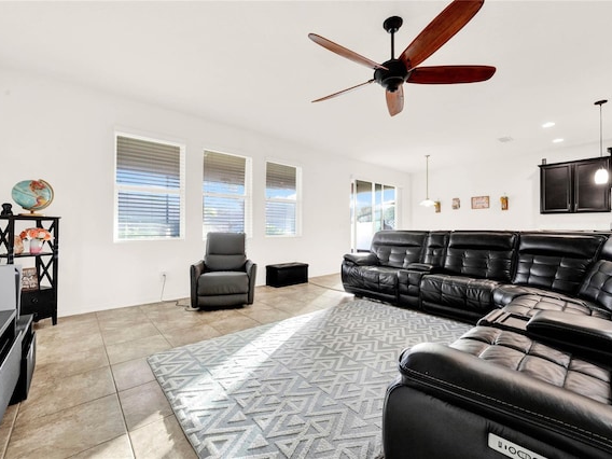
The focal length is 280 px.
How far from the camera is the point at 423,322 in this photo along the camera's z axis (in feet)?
10.2

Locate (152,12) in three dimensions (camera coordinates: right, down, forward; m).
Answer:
(-1.23, -1.75, 2.33)

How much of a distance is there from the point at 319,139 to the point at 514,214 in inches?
199

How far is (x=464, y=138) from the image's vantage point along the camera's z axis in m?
5.45

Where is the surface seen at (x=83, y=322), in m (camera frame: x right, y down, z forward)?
(-2.46, 1.03, 3.22)

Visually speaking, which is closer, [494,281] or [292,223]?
[494,281]

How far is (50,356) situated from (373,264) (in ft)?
12.4

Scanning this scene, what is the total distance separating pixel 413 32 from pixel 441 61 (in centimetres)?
62

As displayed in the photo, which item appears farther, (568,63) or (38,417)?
(568,63)

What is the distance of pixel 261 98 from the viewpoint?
12.5ft

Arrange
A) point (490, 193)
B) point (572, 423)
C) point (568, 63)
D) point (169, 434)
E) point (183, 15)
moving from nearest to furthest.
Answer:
point (572, 423), point (169, 434), point (183, 15), point (568, 63), point (490, 193)

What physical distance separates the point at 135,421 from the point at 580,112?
20.9 feet

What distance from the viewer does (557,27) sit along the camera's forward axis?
2387mm

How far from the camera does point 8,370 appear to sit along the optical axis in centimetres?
148

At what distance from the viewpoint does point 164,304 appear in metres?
3.96

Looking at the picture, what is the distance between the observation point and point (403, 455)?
3.04 ft

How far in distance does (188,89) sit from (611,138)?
24.8ft

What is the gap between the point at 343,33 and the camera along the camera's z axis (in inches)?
99.7

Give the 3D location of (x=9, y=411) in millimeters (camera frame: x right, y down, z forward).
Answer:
(-1707, 1047, 1685)

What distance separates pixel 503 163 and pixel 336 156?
413 cm

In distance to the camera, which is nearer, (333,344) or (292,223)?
(333,344)

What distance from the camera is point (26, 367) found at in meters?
1.77

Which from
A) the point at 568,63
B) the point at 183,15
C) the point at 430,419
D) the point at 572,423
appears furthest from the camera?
the point at 568,63
